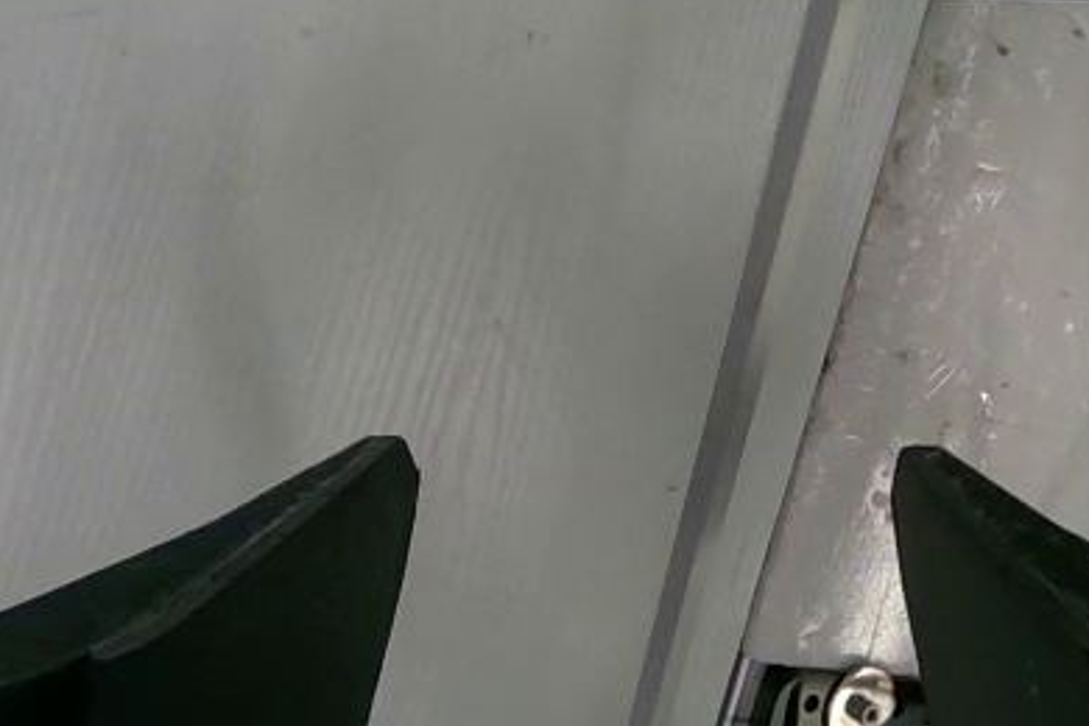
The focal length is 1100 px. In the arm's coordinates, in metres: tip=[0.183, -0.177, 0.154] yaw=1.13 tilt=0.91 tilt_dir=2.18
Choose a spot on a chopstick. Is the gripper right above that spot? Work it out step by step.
Chopstick: at (763, 300)
Where the gripper would land: (372, 348)
Gap right in the picture ≈ 0.116 m
Gap up in the picture ≈ 0.006 m
Picture right, in the arm's axes = (cos(yaw), sin(yaw)) = (cos(1.13), sin(1.13)) = (0.427, 0.904)
Picture up, in the arm's axes = (-sin(yaw), cos(yaw)) = (-0.904, 0.427)
Move = gap right × picture right + gap up × picture up = 0.116 × (0.427, 0.904) + 0.006 × (-0.904, 0.427) = (0.044, 0.107) m
Target = tip + move = (0.183, -0.177) + (0.044, 0.107) = (0.227, -0.070) m
Length of the move = √(0.044² + 0.107²) = 0.116 m
Lined up (within 0.02 m)? 0.116 ≥ 0.02, so no
